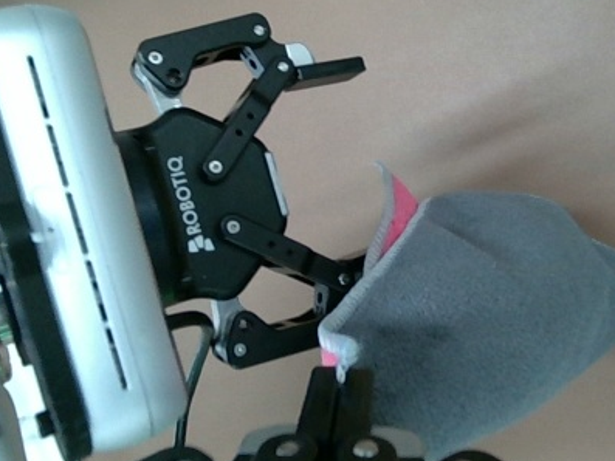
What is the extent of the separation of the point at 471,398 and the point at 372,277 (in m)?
0.048

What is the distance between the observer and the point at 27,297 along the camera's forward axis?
19.2 centimetres

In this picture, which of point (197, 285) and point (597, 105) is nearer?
point (197, 285)

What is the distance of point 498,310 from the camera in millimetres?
196

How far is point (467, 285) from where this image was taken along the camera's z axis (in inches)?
7.72

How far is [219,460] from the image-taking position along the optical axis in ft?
2.239

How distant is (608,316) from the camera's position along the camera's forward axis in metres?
0.258

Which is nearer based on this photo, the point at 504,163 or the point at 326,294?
the point at 326,294

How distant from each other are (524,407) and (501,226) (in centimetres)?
6.6

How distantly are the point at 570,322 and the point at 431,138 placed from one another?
304 mm

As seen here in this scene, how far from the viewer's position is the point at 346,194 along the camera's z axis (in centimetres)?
54.5

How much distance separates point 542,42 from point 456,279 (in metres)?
0.314

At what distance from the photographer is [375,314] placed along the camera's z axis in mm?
185

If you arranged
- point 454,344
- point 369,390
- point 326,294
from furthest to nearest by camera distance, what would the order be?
point 326,294, point 454,344, point 369,390

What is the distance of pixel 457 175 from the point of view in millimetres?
486

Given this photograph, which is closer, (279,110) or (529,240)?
(529,240)

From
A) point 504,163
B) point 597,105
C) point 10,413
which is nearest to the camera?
point 10,413

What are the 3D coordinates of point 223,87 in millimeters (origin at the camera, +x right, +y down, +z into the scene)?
(-81, -142, 596)

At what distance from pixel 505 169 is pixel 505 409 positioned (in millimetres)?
312

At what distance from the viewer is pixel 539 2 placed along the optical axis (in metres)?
0.427

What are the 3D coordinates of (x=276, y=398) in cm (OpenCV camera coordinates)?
(-2.9, 16.8, 62.5)

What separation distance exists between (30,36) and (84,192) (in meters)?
0.051

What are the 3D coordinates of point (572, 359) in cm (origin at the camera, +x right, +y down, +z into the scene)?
(9.5, 4.7, 20.8)
